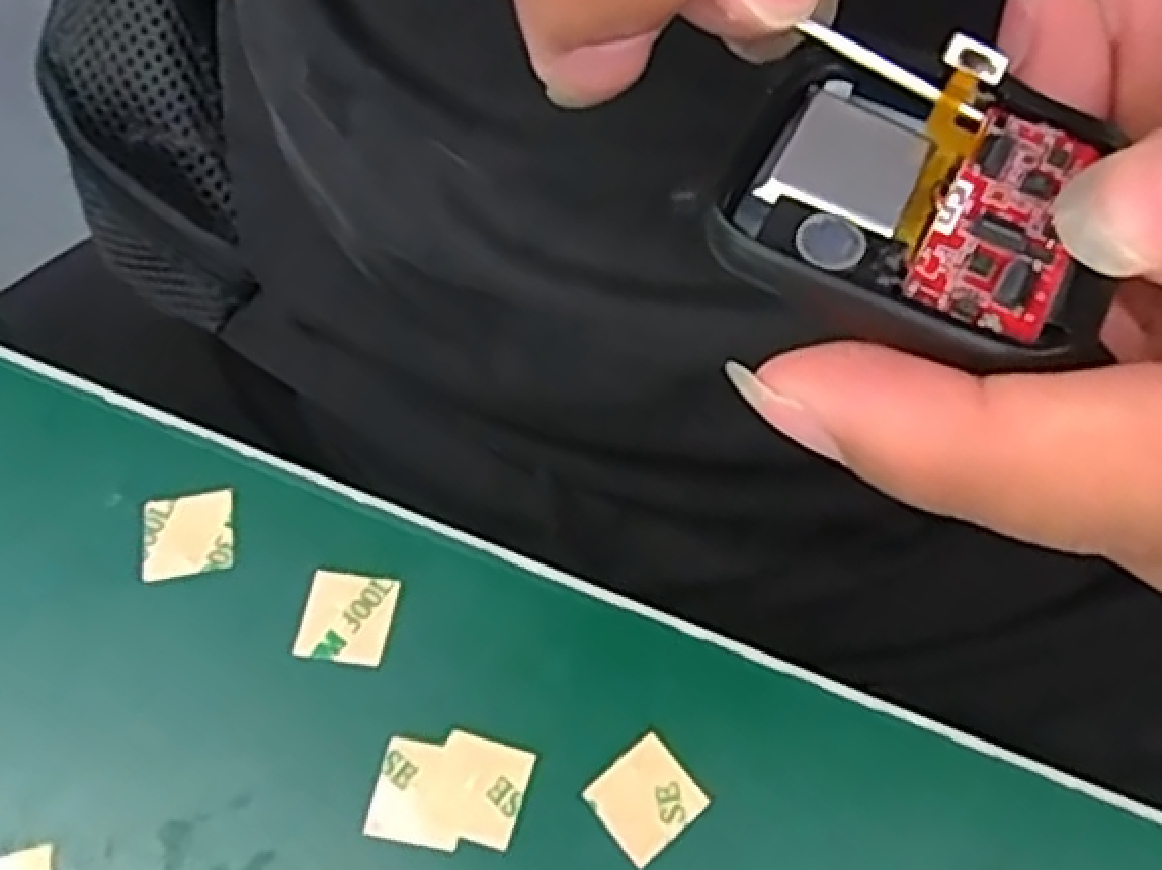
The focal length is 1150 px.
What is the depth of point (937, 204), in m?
0.123
